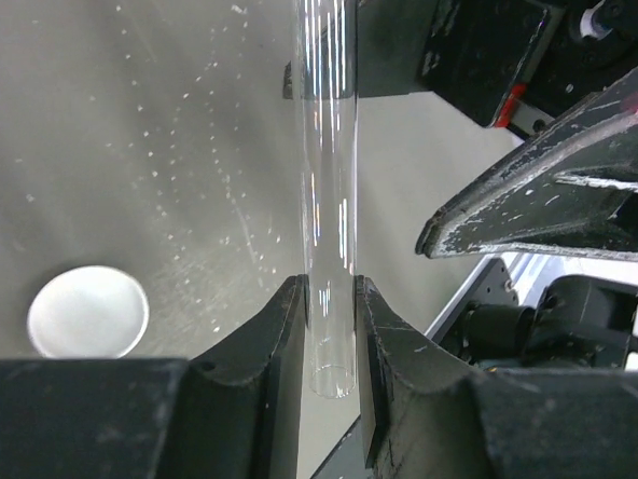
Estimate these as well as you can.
- In this picture, how far from the camera is pixel <531, 193> (inches)? A rough figure will do. Tell me briefly.
- 4 in or so.
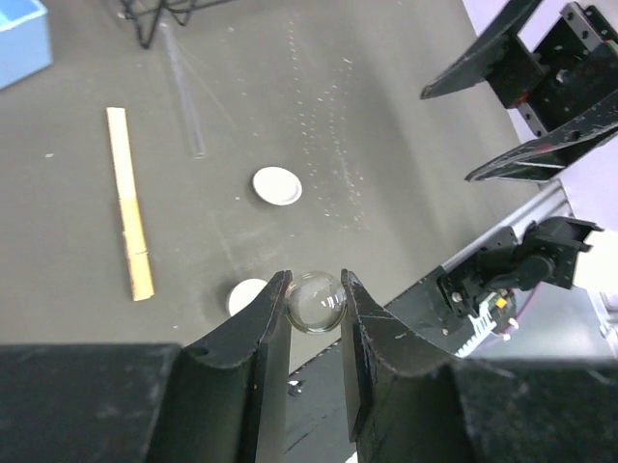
- In this picture, how far from the camera is pixel <49, 31> (inches)? A rough figure will do. Tell me briefly.
- 13 in or so.
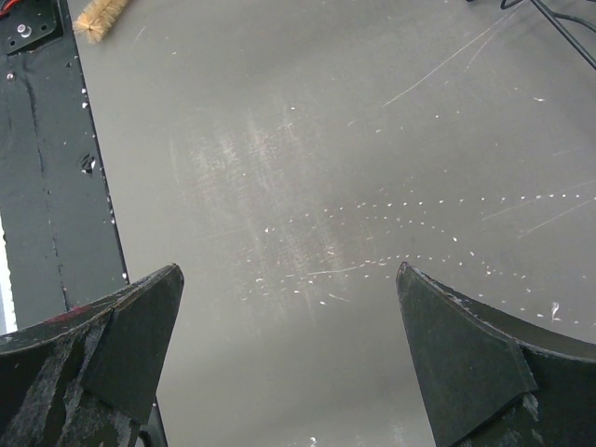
- In this picture, how far from the camera is pixel <197, 251> (inches)? A rough figure will do. Tell me briefly.
- 12 in or so.
